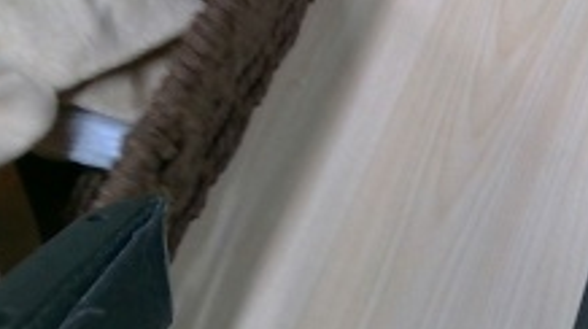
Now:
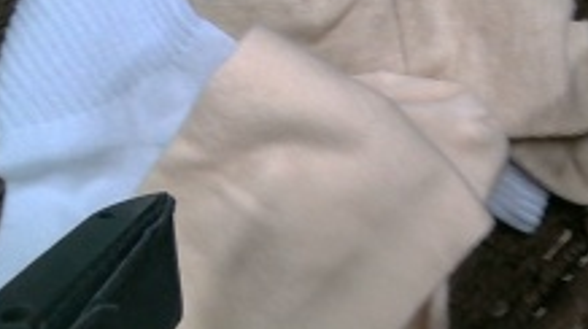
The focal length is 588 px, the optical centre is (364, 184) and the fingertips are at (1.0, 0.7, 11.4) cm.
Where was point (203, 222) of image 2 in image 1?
out of view
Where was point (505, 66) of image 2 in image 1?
[38, 26]
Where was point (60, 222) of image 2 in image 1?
out of view
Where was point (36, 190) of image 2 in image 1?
out of view
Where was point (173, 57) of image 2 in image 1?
out of view
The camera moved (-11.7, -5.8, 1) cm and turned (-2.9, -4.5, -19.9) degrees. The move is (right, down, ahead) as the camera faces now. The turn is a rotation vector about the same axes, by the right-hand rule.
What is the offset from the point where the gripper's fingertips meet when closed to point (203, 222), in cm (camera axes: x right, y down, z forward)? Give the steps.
In image 1: out of view, so can't triangulate
Estimated depth ≈ 15.3 cm
Right of the camera = (x - centre x) × depth / focal length = (203 - 364) × 15.3 / 588 = -4.2 cm
Down from the camera = (y - centre y) × depth / focal length = (222 - 184) × 15.3 / 588 = 1.0 cm
From the fingertips = (right, down, depth) - fingertips = (-4.2, 1.0, 15.3) - (1.0, 0.7, 11.4) = (-5.2, 0.3, 3.9) cm
Would closing now pinch that exact spot? no
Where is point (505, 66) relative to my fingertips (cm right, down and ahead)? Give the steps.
In image 1: (38, 26)
Lens distortion: small
Without the rotation = (38, 26) rotated by (2.9, 4.5, 19.9) degrees = (165, -92)
Parallax in x = 165 - 505 = -340 px
Pixels from centre = 165 - 364 = -199 px
Depth = (focal length × move right - pixels from centre × move ahead) / parallax = (588 × (-11.7) - (-199) × 1) / (-340) = (-6879.6 - (-199)) / (-340) = -6680.6 / (-340) = 19.6 cm
Right of the camera = (x - centre x) × depth / focal length = (505 - 364) × 19.6 / 588 = 4.7 cm
Down from the camera = (y - centre y) × depth / focal length = (66 - 184) × 19.6 / 588 = -3.9 cm
From the fingertips = (right, down, depth) - fingertips = (4.7, -3.9, 19.6) - (1.0, 0.7, 11.4) = (3.7, -4.6, 8.2) cm
Would closing now pinch that exact spot? no
